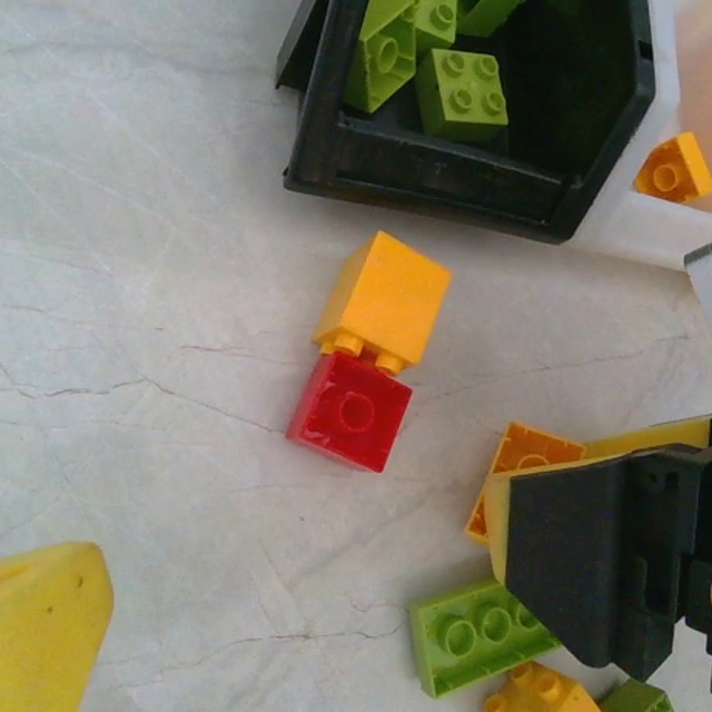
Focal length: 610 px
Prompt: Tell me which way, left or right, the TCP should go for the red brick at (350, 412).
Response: Left.

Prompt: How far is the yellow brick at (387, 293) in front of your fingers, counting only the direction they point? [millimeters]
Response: About 127 millimeters.

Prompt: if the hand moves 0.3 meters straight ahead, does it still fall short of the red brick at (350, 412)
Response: No.

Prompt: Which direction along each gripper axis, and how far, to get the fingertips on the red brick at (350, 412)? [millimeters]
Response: Left: 19 millimeters, down: 39 millimeters, forward: 107 millimeters.

